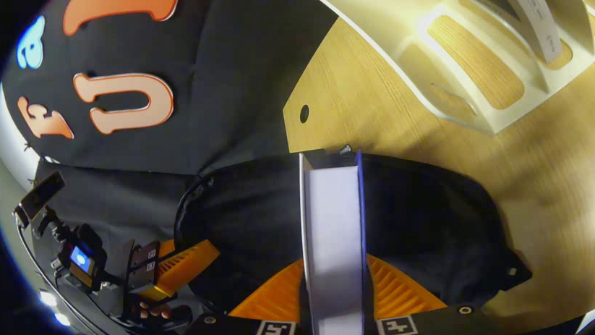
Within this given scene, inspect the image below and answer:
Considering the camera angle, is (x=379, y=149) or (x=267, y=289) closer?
(x=267, y=289)

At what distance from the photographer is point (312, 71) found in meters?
0.607

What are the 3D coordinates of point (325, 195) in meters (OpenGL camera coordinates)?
(0.017, -0.019, -0.138)

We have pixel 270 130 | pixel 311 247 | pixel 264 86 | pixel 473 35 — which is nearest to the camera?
pixel 311 247

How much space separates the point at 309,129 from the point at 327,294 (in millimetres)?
569

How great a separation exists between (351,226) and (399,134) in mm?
270

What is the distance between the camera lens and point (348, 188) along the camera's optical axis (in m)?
0.137

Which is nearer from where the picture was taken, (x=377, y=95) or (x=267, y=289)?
(x=267, y=289)

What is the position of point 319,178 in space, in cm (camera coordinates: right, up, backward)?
(1.3, -0.8, -14.1)

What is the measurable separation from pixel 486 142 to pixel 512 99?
74 mm

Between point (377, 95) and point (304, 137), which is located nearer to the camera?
point (377, 95)

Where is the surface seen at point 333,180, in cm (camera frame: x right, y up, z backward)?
(2.2, -0.9, -14.0)

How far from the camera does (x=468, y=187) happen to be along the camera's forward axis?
218mm

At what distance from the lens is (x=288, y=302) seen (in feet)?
0.303

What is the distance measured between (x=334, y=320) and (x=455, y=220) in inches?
7.62

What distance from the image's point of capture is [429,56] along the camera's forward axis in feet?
0.814

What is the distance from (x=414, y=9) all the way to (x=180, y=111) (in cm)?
67.5

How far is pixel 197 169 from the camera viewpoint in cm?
108.0

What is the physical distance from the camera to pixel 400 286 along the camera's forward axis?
3.67 inches

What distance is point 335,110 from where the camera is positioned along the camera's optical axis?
0.513 metres

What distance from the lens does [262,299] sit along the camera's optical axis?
0.314 ft

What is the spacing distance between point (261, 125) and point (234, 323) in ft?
2.847

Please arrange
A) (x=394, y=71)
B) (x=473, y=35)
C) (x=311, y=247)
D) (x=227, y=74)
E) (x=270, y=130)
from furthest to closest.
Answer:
(x=270, y=130) > (x=227, y=74) > (x=394, y=71) > (x=473, y=35) > (x=311, y=247)
